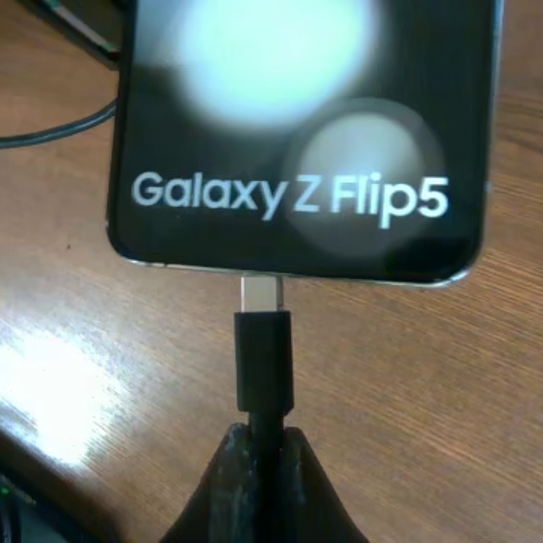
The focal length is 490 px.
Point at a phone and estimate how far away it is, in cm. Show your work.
Pixel: (302, 141)
Edge pixels: (119, 117), (489, 145)
Span in the image = √((489 − 119)² + (145 − 117)²) = 371 px
True span ≈ 6.7 cm
Distance from the camera = focal length × true span ÷ span in the image = 490 × 6.7 ÷ 371 = 8.8 cm
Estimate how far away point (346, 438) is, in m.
0.280
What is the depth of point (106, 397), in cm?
34.3
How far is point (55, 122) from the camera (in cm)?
42.5
